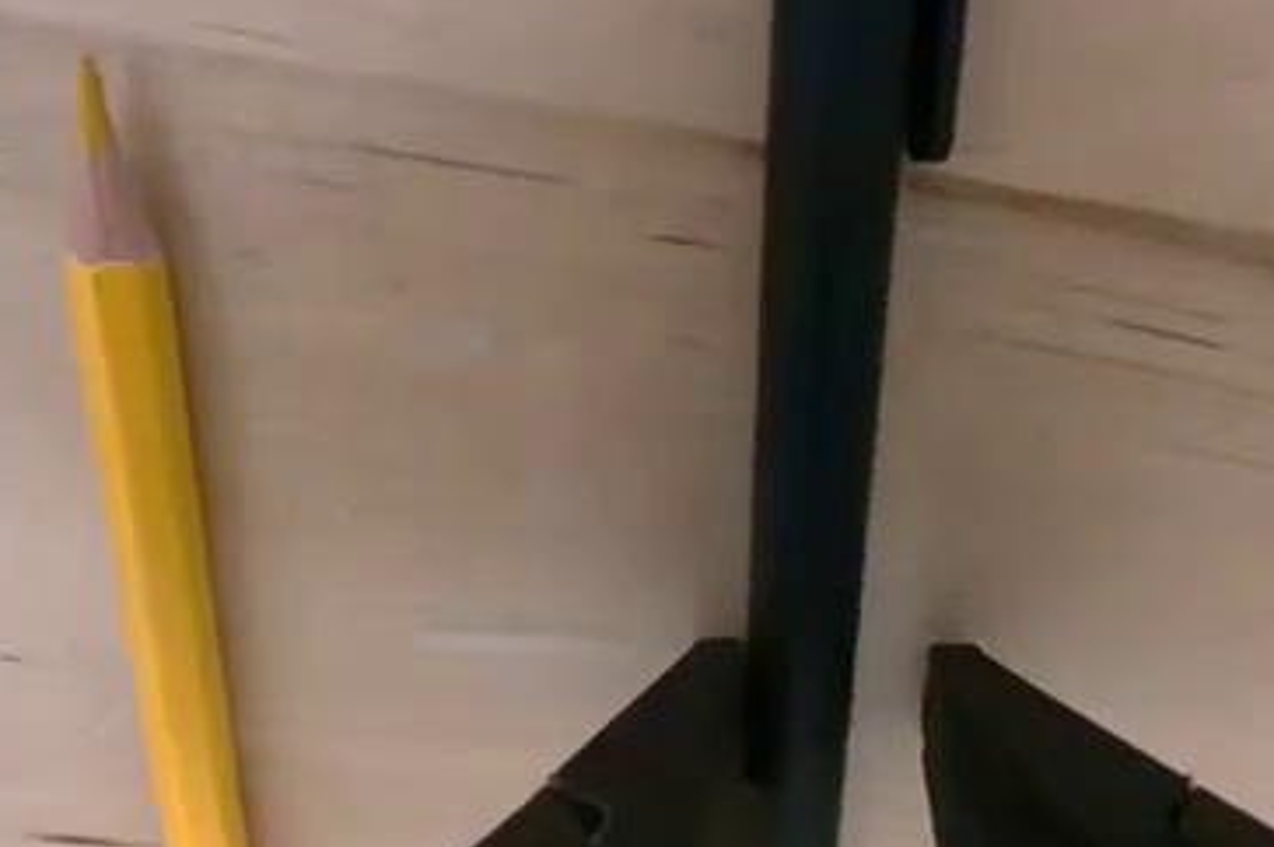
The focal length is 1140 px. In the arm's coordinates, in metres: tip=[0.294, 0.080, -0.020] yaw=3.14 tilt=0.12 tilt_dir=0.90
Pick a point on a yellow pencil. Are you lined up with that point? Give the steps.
Yellow pencil: pixel (166, 519)
Spot straight below the gripper: (848, 685)
Gap right in the image: about -0.056 m
Gap up in the image: about 0.022 m
Image right, in the arm's axes = (cos(yaw), sin(yaw)) = (cos(3.14), sin(3.14)) = (-1.000, 0.002)
Image up, in the arm's axes = (-sin(yaw), cos(yaw)) = (-0.002, -1.000)
Move = gap right * image right + gap up * image up = -0.056 * (-1.000, 0.002) + 0.022 * (-0.002, -1.000) = (0.056, -0.022) m
Target = tip + move = (0.294, 0.080) + (0.056, -0.022) = (0.350, 0.058) m
Length of the move = sqrt(0.056^2 + (-0.022)^2) = 0.060 m
Lined up (within 0.02 m)? 0.060 >= 0.02, so no
